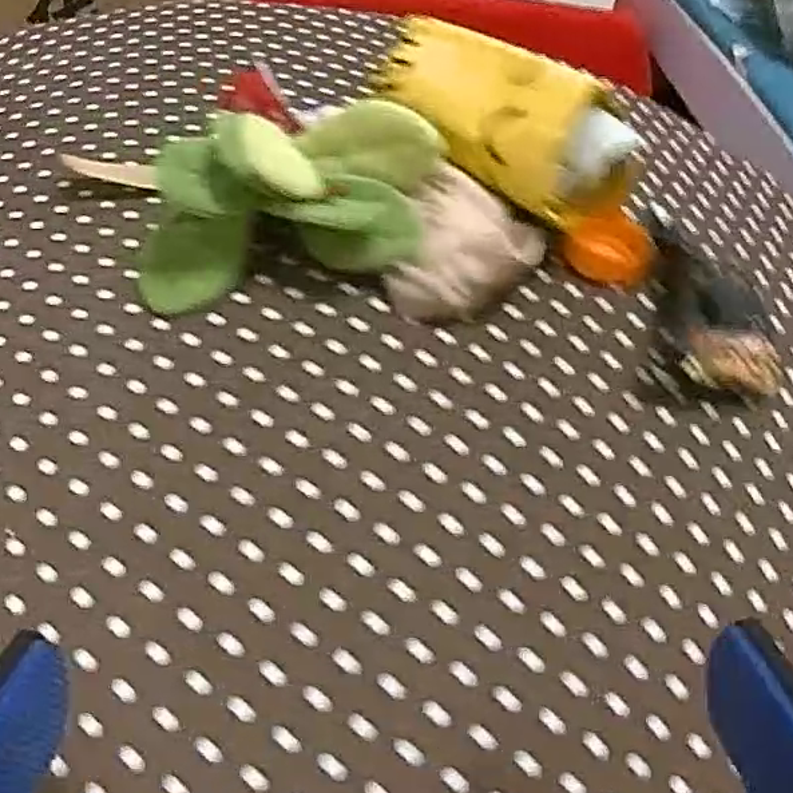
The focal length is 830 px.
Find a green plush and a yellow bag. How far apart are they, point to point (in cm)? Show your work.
Green plush: pixel (336, 179), depth ≈ 24.5 cm
Yellow bag: pixel (507, 107), depth ≈ 25.3 cm
Difference in the image plane ≈ 6.1 cm
Depth difference = 25.3 − 24.5 = 0.8 cm
Straight-line distance = √(difference in the image plane² + depth difference²) = √(6.1² + 0.8²) = 6.2 cm
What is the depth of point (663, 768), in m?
0.173
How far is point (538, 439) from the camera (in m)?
0.232
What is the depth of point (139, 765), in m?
0.161
